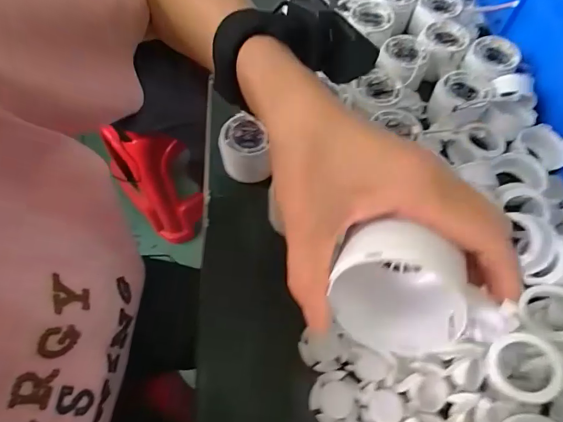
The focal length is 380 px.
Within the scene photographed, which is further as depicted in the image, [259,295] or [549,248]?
[259,295]

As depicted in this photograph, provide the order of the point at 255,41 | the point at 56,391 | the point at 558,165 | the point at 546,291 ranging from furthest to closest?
1. the point at 558,165
2. the point at 546,291
3. the point at 56,391
4. the point at 255,41

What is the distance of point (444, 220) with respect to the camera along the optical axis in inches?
6.36

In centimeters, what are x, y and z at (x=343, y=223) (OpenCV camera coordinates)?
(2.8, 0.5, 17.3)

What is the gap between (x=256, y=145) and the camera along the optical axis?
1.254 feet

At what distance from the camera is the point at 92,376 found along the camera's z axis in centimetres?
25.3

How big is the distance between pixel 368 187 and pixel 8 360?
20.5cm

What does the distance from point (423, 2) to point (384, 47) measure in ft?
0.35

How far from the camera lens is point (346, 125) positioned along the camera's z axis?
0.17m

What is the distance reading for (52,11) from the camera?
0.22 meters

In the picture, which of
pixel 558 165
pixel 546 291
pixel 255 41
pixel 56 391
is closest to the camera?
pixel 255 41

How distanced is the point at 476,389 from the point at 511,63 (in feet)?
1.17

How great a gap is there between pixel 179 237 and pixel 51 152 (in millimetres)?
939

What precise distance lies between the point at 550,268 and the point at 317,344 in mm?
209

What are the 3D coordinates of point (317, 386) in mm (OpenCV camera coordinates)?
(30, 147, 320)

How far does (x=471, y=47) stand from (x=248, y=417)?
0.49 metres

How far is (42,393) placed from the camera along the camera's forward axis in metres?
0.23

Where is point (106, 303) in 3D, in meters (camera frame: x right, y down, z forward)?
(-0.122, 0.065, 0.266)

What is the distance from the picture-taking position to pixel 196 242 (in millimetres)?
1171

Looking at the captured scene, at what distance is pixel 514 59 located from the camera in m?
0.44

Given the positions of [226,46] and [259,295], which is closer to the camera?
[226,46]

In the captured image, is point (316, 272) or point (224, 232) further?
point (224, 232)

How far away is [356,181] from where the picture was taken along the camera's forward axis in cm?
16.8
